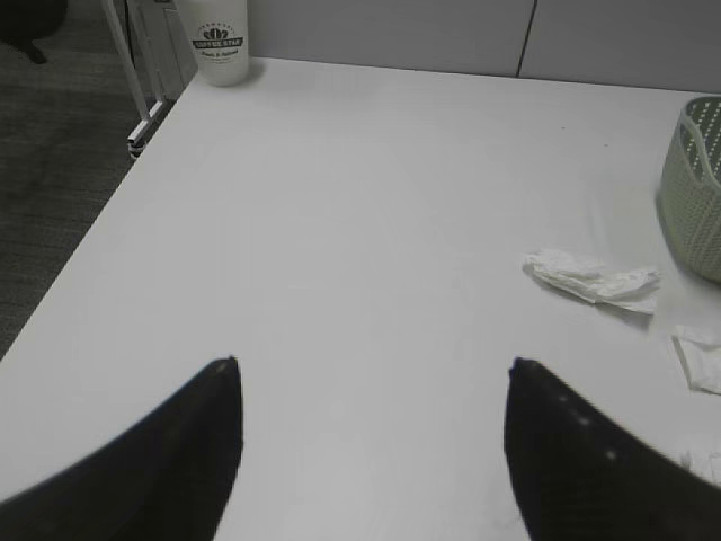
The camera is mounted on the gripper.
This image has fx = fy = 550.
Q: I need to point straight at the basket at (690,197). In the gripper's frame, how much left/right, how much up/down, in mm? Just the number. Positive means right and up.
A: [+256, -41]
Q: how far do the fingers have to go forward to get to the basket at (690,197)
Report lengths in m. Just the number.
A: 0.334
